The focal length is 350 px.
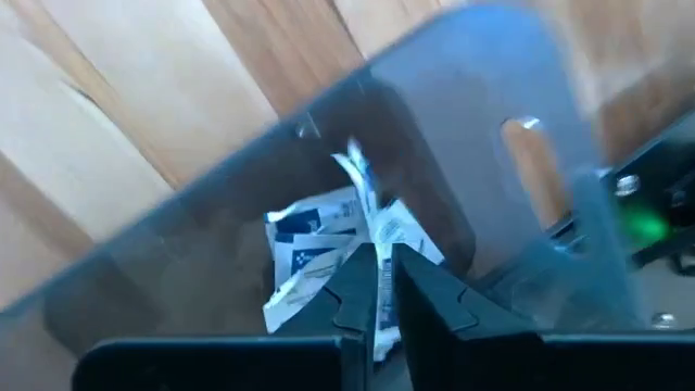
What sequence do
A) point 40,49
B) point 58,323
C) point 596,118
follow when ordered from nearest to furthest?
1. point 40,49
2. point 58,323
3. point 596,118

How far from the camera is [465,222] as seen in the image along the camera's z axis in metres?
0.20

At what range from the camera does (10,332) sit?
0.15 meters

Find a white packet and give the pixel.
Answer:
(382, 269)

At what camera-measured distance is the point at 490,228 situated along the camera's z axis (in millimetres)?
205

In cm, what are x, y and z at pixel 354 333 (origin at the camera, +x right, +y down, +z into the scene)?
(0.0, 2.2, 5.6)

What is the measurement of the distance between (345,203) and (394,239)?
0.097ft

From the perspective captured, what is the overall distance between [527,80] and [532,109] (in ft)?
0.05

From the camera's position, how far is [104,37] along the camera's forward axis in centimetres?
12.8

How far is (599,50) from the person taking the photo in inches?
7.66

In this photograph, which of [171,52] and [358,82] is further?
[358,82]

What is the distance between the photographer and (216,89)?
0.473 ft

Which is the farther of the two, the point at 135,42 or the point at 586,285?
the point at 586,285

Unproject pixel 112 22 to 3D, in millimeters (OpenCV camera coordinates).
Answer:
(-89, -64, 128)

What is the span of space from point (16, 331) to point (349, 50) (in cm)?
18.4

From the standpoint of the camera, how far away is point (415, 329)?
0.08 meters

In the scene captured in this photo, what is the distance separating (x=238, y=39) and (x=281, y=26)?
0.061 feet

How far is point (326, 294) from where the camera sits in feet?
0.23
